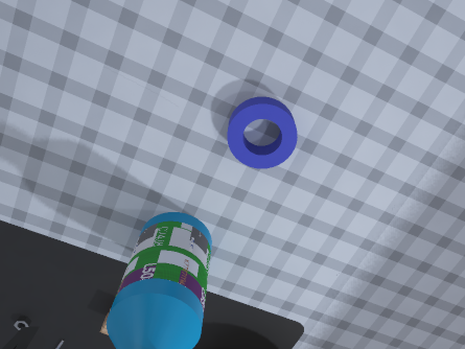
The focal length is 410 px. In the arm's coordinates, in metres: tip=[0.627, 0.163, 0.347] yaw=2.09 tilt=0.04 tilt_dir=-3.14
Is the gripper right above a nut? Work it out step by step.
Nut: pixel (22, 322)
Where the gripper would land: (250, 75)
Offset right in the image ~ -0.237 m
Offset up in the image ~ -0.255 m
Image right, in the arm's axes = (cos(yaw), sin(yaw)) = (cos(2.09), sin(2.09)) = (-0.496, 0.868)
Image up, in the arm's axes = (-sin(yaw), cos(yaw)) = (-0.868, -0.496)
Move = offset right * image right + offset up * image up = -0.237 * (-0.496, 0.868) + (-0.255) * (-0.868, -0.496) = (0.339, -0.079) m
New position = tip + move = (0.627, 0.163) + (0.339, -0.079) = (0.966, 0.084) m
Distance to move = sqrt(0.339**2 + (-0.079)**2) = 0.348 m
Lined up (within 0.02 m)? 0.348 >= 0.02, so no
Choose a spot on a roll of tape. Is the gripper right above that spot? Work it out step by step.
Roll of tape: pixel (265, 152)
Where the gripper would land: (250, 75)
Offset right in the image ~ 0.013 m
Offset up in the image ~ -0.063 m
Image right, in the arm's axes = (cos(yaw), sin(yaw)) = (cos(2.09), sin(2.09)) = (-0.496, 0.868)
Image up, in the arm's axes = (-sin(yaw), cos(yaw)) = (-0.868, -0.496)
Move = offset right * image right + offset up * image up = 0.013 * (-0.496, 0.868) + (-0.063) * (-0.868, -0.496) = (0.048, 0.043) m
New position = tip + move = (0.627, 0.163) + (0.048, 0.043) = (0.675, 0.206) m
Distance to move = sqrt(0.048**2 + 0.043**2) = 0.064 m
Lined up (within 0.02 m)? 0.064 >= 0.02, so no
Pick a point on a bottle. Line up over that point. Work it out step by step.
Bottle: pixel (163, 288)
Where the gripper would land: (250, 75)
Offset right in the image ~ -0.064 m
Offset up in the image ~ -0.130 m
Image right, in the arm's axes = (cos(yaw), sin(yaw)) = (cos(2.09), sin(2.09)) = (-0.496, 0.868)
Image up, in the arm's axes = (-sin(yaw), cos(yaw)) = (-0.868, -0.496)
Move = offset right * image right + offset up * image up = -0.064 * (-0.496, 0.868) + (-0.130) * (-0.868, -0.496) = (0.145, 0.009) m
New position = tip + move = (0.627, 0.163) + (0.145, 0.009) = (0.772, 0.172) m
Distance to move = sqrt(0.145**2 + 0.009**2) = 0.145 m
Lined up already (within 0.02 m)? 0.145 >= 0.02, so no
